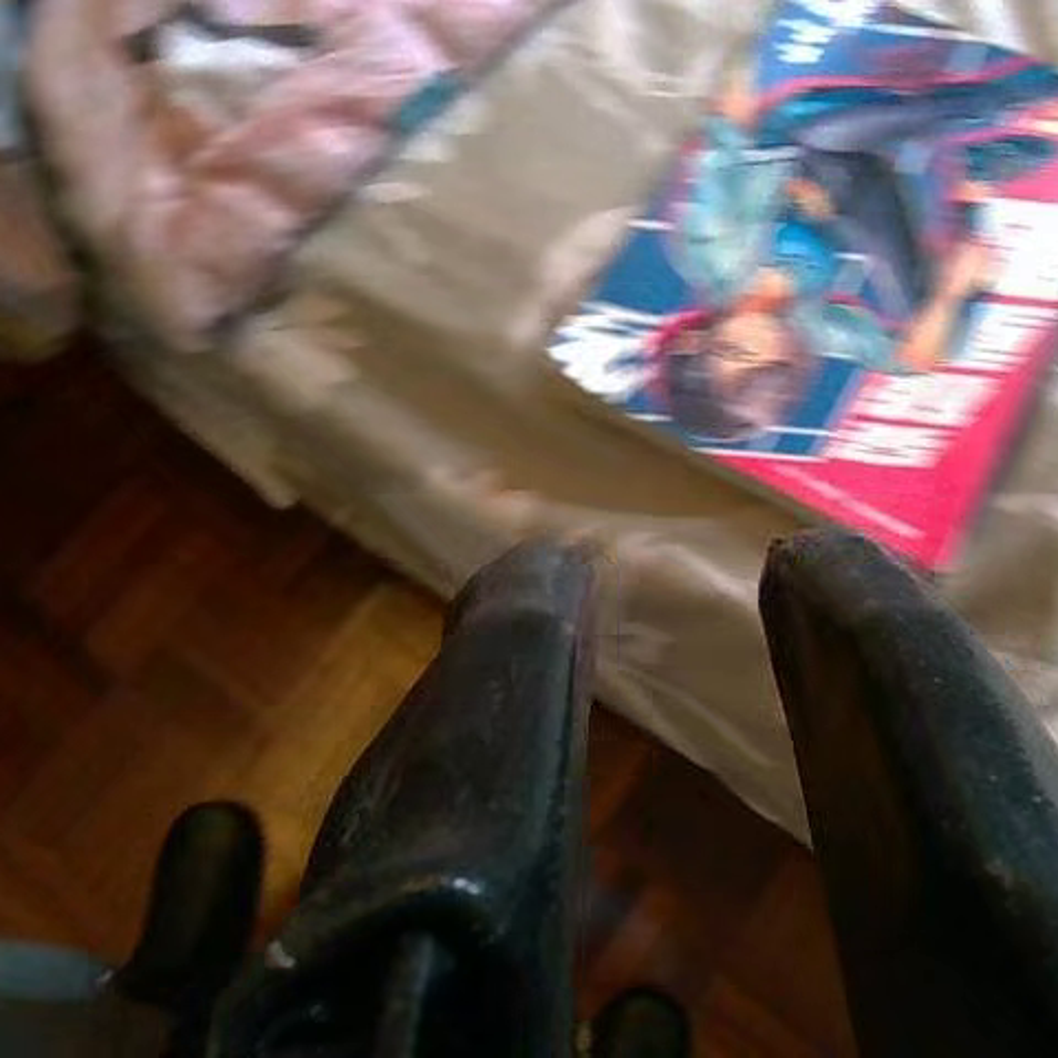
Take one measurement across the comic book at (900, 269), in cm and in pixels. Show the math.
Physical size ≈ 14.9 cm
Endpoints: (681, 159), (1055, 347)
Size in the image = √((1055 − 681)² + (347 − 159)²) = 419 px
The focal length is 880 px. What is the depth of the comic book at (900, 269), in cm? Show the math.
Depth = focal length × physical size / size in the image = 880 × 14.9 / 419 = 31.3 cm
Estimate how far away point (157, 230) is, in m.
0.32
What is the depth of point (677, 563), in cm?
30.4
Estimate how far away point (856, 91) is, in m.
0.33
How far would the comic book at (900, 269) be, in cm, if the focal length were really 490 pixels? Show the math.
Depth = focal length × physical size / size in the image = 490 × 14.9 / 419 = 17.4 cm
